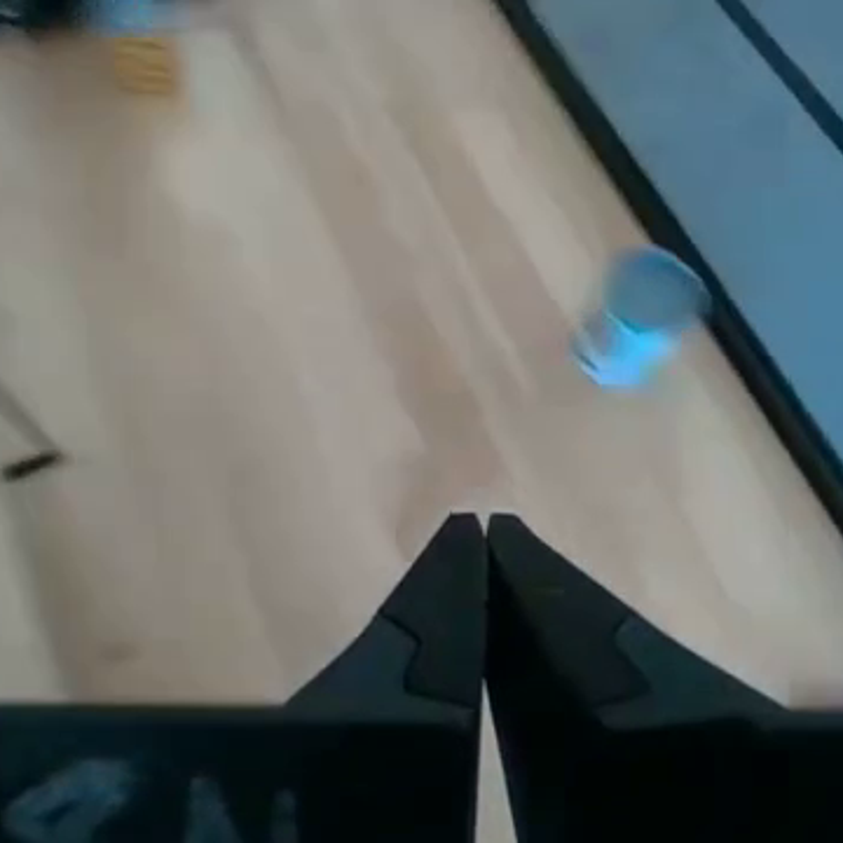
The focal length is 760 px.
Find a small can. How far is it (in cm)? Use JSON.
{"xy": [656, 303], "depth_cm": 49.3}
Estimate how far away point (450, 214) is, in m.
0.605
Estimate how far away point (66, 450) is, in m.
0.505
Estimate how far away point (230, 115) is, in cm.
62.5
